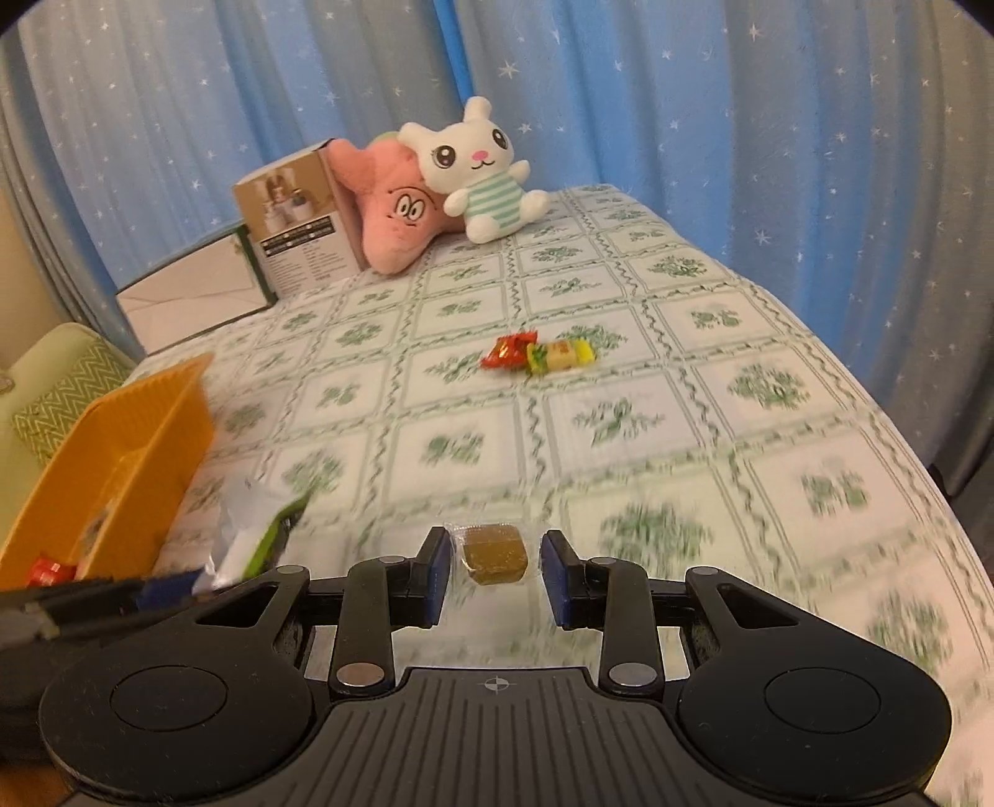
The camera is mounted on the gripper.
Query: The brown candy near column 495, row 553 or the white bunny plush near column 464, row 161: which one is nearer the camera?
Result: The brown candy is closer.
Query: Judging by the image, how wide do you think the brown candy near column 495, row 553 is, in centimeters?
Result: About 1.9 centimeters, judging by the image.
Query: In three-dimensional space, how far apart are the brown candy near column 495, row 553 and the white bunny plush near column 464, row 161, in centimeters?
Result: Estimated: 48.2 centimeters.
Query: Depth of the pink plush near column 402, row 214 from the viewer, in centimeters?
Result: I'd say 52.8 centimeters.
